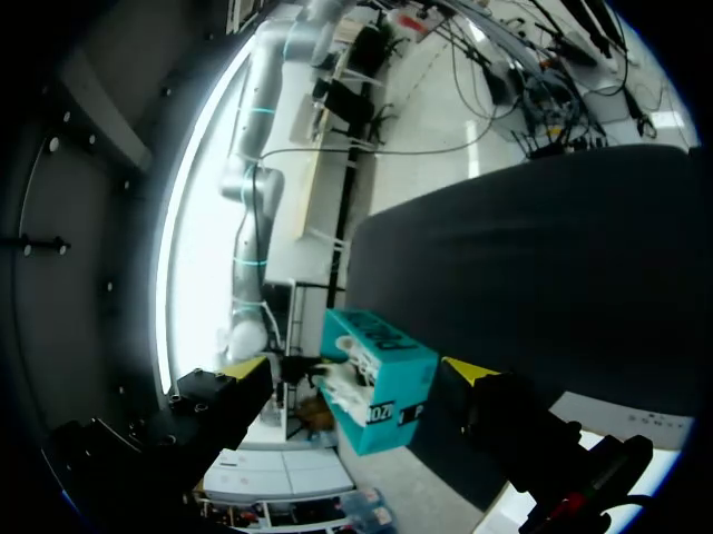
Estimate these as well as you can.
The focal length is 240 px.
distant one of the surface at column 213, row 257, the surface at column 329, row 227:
The surface at column 329, row 227.
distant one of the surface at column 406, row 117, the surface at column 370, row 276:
The surface at column 406, row 117.
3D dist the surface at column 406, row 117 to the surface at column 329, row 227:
1.93 m.
